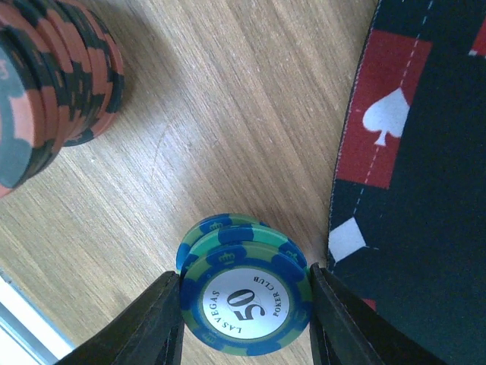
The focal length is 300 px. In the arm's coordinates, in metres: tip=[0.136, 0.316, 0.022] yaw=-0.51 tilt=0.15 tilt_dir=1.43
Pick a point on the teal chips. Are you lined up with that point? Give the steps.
Teal chips: at (243, 300)
Spot straight below the gripper: (245, 285)
Gap right in the image ≈ -0.001 m
Gap up in the image ≈ 0.003 m
Image right, in the arm's axes = (cos(yaw), sin(yaw)) = (cos(-0.51), sin(-0.51)) = (0.873, -0.488)
Image up, in the arm's axes = (-sin(yaw), cos(yaw)) = (0.488, 0.873)
Move = gap right × image right + gap up × image up = -0.001 × (0.873, -0.488) + 0.003 × (0.488, 0.873) = (0.001, 0.003) m
Goal = tip + move = (0.136, 0.316) + (0.001, 0.003) = (0.137, 0.319) m
Length of the move = √(0.001² + 0.003²) = 0.003 m
Lined up (within 0.02 m)? 0.003 < 0.02, so yes
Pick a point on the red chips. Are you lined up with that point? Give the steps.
Red chips: at (53, 84)
Spot straight below the gripper: (245, 285)
Gap right in the image ≈ -0.036 m
Gap up in the image ≈ 0.062 m
Image right, in the arm's axes = (cos(yaw), sin(yaw)) = (cos(-0.51), sin(-0.51)) = (0.873, -0.488)
Image up, in the arm's axes = (-sin(yaw), cos(yaw)) = (0.488, 0.873)
Move = gap right × image right + gap up × image up = -0.036 × (0.873, -0.488) + 0.062 × (0.488, 0.873) = (-0.001, 0.072) m
Goal = tip + move = (0.136, 0.316) + (-0.001, 0.072) = (0.135, 0.388) m
Length of the move = √((-0.001)² + 0.072²) = 0.072 m
Lined up (within 0.02 m)? 0.072 ≥ 0.02, so no
